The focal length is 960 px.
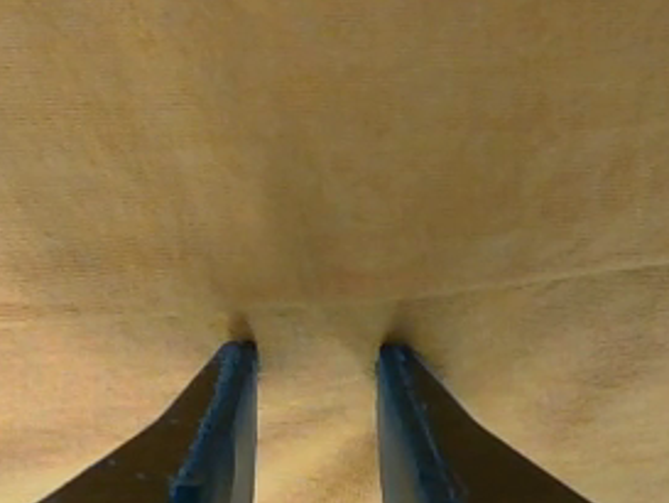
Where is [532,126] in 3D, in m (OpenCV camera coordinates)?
(0.024, -0.015, 0.116)

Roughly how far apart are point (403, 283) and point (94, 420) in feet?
0.207

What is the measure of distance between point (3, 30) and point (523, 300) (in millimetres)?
76

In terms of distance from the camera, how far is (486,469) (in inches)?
3.75

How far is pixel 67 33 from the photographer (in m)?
0.114

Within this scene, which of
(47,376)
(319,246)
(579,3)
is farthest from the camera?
(47,376)

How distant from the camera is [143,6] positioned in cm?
11.1

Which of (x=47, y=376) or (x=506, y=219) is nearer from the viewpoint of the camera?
(x=506, y=219)

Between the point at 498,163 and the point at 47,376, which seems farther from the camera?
the point at 47,376

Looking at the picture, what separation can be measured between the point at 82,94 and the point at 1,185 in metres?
0.020

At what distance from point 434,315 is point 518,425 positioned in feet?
0.091

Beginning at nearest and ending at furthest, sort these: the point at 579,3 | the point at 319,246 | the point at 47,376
1. the point at 579,3
2. the point at 319,246
3. the point at 47,376

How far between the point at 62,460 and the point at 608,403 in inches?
3.79

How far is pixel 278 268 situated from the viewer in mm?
136

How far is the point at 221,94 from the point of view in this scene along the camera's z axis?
0.388 ft

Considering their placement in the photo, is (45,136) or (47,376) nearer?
(45,136)

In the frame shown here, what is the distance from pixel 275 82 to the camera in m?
0.116

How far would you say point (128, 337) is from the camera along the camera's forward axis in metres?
0.148

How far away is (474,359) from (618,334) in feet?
0.069

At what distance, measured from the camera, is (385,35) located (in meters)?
0.111

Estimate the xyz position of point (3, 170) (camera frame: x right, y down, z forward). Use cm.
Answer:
(-4.4, -1.1, 12.8)

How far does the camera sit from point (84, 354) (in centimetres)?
15.2

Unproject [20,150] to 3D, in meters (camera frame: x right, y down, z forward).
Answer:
(-0.041, -0.013, 0.126)
